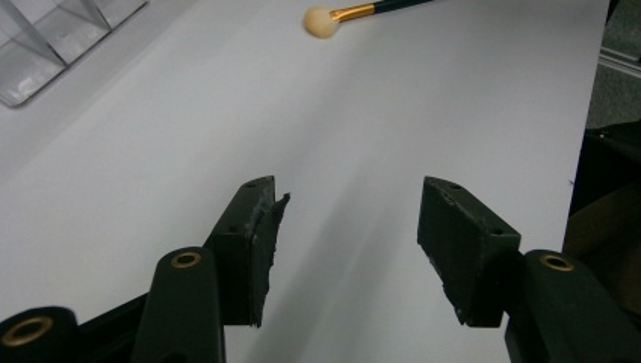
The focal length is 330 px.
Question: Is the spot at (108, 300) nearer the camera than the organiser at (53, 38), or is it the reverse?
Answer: Going with the spot at (108, 300).

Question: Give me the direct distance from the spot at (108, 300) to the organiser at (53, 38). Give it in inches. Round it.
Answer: roughly 8 in

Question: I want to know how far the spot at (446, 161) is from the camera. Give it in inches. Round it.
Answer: Somewhere near 8 in.

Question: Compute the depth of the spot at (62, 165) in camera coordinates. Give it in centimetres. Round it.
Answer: Estimated at 20 cm.

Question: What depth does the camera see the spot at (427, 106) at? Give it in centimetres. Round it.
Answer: 22 cm or so.

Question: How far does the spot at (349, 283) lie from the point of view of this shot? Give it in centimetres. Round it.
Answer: 17 cm.

